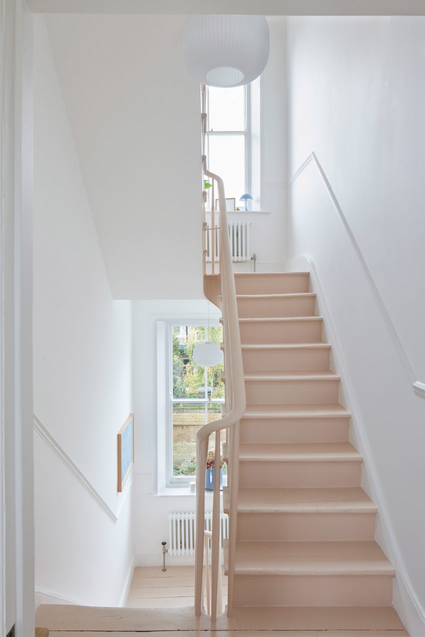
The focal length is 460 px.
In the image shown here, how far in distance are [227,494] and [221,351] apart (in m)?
2.90

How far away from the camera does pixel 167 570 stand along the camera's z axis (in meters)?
5.39

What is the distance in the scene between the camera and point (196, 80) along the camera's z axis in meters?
2.43

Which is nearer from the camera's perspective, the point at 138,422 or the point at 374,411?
the point at 374,411

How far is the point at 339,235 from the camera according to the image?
2986 mm

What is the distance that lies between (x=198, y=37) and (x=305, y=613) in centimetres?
251

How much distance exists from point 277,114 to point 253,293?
245cm

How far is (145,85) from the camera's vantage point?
9.13 feet

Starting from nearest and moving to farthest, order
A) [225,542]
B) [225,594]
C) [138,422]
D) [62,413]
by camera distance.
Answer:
1. [225,542]
2. [62,413]
3. [225,594]
4. [138,422]

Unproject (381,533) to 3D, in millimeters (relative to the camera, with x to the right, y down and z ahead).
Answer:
(756, 961, 2070)

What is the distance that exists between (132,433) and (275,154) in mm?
3617

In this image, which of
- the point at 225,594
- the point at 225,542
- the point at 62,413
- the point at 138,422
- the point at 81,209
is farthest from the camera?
the point at 138,422

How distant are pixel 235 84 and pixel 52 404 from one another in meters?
1.91

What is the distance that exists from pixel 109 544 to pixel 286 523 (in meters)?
2.37

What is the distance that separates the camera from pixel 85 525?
297 cm

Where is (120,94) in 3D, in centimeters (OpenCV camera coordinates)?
(-55, -134, 278)

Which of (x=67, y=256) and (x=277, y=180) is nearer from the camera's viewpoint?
(x=67, y=256)

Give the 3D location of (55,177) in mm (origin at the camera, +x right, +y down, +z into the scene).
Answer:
(-840, -756, 2484)

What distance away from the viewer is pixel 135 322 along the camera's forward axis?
18.6 ft

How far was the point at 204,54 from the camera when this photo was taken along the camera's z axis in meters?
2.16

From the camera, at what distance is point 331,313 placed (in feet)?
10.3

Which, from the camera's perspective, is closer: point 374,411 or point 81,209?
point 374,411

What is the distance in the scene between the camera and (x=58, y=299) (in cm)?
247
